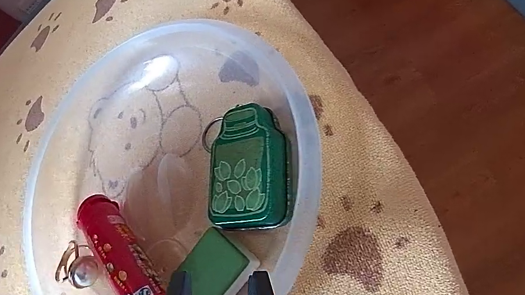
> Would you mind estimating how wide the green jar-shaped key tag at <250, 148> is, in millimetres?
I'd put it at 41 millimetres.
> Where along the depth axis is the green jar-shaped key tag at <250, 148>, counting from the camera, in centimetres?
Approximately 18.1 centimetres.
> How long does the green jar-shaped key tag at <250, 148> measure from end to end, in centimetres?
Estimated 6.6 centimetres.
